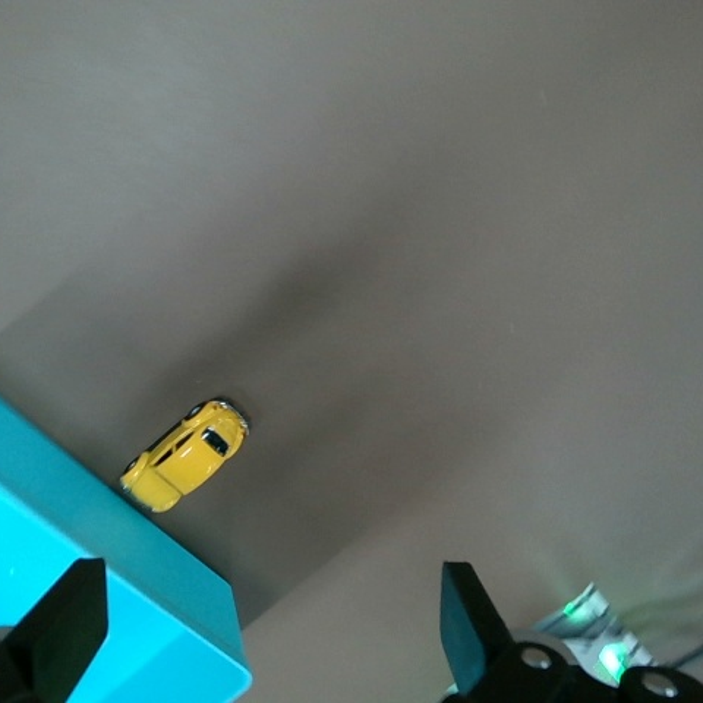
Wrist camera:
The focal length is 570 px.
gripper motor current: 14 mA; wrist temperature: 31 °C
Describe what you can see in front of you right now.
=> I'm looking at a smooth grey surface with a small yellow toy car on it, next to a bright blue box-like object at the lower left. Dark gripper parts poke in along the bottom edge, and something with glowing green lights is at the lower right. Soft shadows stretch across the surface.
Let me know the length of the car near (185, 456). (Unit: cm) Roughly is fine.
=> 11 cm.
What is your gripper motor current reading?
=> 14 mA
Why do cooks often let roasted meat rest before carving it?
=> Resting helps the meat hold on to its juices, so less runs out when it is cut.
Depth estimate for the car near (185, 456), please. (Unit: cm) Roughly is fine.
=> 43 cm.
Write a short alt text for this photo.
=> A yellow toy car sits on a plain grey surface beside a bright blue object, with dark gripper parts at the bottom edge.
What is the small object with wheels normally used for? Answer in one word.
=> Playing
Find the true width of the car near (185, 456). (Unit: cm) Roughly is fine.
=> 5 cm.
